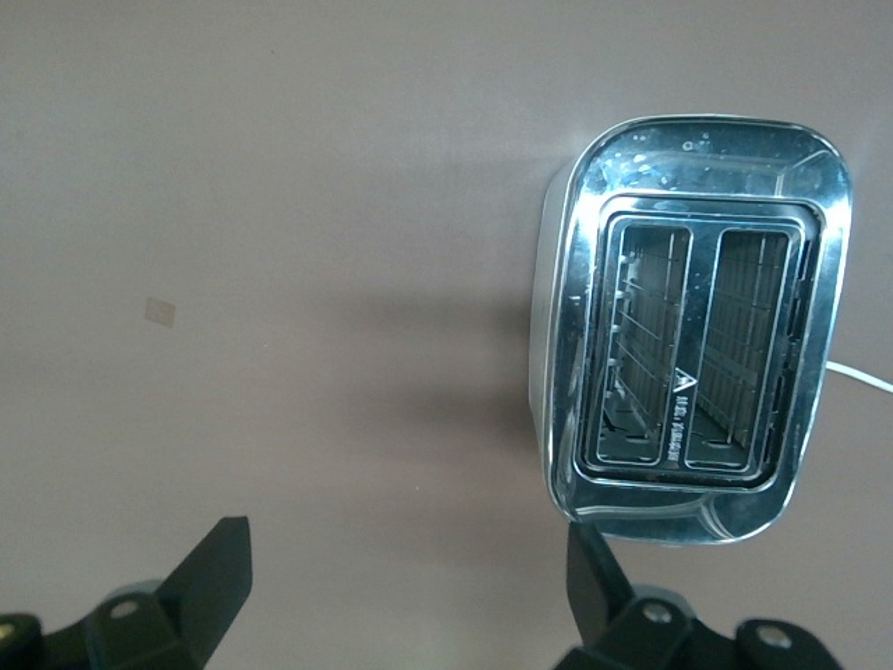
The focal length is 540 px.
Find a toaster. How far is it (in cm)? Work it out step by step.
Position in the image: (691, 321)
Opposite edges: (666, 541), (704, 115)
Apparent size = √((704 - 666)² + (541 - 115)²) = 428 px
Actual size ≈ 24.6 cm
Distance = focal length · actual size / apparent size = 540 · 24.6 / 428 = 31.0 cm
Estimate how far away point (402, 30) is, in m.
0.449
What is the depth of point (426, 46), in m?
0.450
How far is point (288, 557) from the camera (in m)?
0.563
